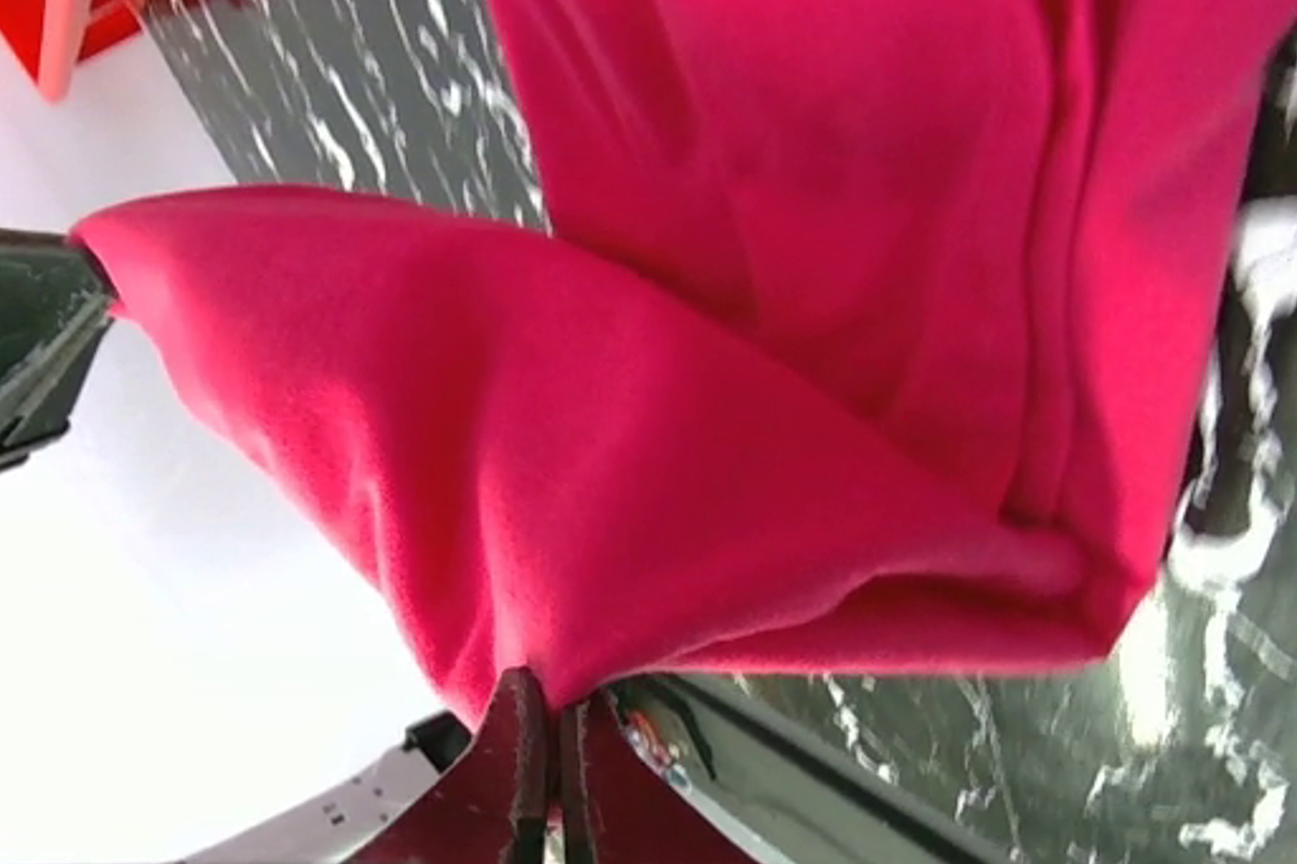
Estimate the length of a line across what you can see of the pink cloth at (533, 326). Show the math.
Real size ~ 21.8 cm
Edges: (145, 326), (1212, 326)
Size in the image = 1212 - 145 = 1067 px
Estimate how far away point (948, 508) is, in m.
0.19
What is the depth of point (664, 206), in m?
0.28
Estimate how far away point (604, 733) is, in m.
0.11
